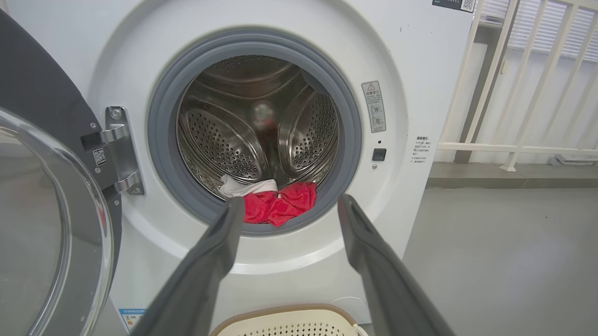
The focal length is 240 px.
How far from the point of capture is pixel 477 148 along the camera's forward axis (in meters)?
1.39

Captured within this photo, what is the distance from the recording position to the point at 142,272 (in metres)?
0.41

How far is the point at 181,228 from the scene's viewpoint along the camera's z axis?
42.0 centimetres

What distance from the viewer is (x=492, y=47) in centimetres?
122.6

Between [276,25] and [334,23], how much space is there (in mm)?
77

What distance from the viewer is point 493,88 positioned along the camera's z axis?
133.5 centimetres

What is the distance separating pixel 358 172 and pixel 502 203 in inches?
53.47

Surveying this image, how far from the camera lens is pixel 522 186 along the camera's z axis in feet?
4.50

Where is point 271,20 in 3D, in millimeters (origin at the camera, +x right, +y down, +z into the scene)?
(-36, -194, 315)

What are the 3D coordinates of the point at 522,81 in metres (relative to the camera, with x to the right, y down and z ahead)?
(1.292, -0.501, 1.323)

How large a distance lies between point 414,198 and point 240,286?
39.3 cm

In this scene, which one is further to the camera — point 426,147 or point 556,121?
point 556,121

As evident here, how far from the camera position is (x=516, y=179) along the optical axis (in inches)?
52.72

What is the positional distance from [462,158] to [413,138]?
1390 millimetres

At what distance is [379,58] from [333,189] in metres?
0.22

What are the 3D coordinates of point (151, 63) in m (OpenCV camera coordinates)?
(-0.194, -0.138, 0.310)

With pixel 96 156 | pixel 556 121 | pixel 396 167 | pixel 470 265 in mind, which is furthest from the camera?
pixel 556 121

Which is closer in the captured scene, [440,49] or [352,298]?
[440,49]

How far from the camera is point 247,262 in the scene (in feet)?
1.53

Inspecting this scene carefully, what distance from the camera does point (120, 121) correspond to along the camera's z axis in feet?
1.07

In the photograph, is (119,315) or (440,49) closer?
(440,49)

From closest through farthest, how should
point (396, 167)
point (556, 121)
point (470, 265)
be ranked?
point (396, 167), point (470, 265), point (556, 121)

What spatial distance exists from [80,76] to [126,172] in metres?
0.14
